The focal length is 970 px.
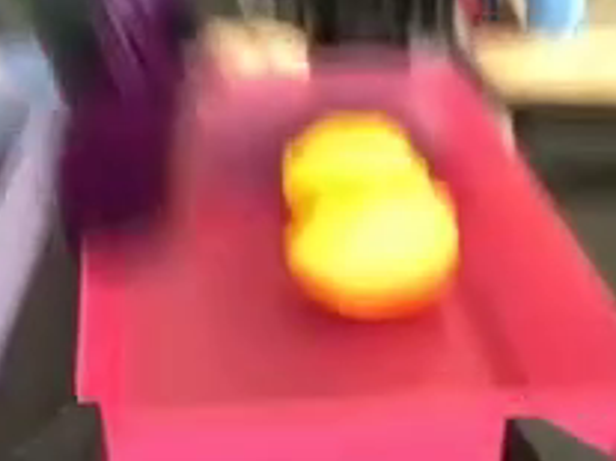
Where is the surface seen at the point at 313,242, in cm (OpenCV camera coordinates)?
(0.2, 0.6, 43.0)

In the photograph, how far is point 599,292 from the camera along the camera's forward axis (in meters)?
0.366

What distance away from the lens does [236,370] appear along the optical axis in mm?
410

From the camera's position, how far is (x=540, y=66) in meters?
0.683

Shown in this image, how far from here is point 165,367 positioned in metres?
0.408

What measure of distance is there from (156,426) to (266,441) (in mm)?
34

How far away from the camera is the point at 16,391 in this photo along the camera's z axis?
0.391 m

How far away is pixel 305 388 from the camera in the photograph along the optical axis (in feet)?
1.324

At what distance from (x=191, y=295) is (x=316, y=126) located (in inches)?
5.16

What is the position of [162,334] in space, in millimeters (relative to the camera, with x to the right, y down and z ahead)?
(-66, 47, 426)

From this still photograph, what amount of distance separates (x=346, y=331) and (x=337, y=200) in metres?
0.059

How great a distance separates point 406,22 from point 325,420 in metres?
0.280

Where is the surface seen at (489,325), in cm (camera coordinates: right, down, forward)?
(8.0, 4.3, 43.6)

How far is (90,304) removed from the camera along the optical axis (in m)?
0.356

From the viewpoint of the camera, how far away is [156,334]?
426 mm

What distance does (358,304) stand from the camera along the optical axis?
432 mm

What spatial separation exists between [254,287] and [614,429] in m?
0.194
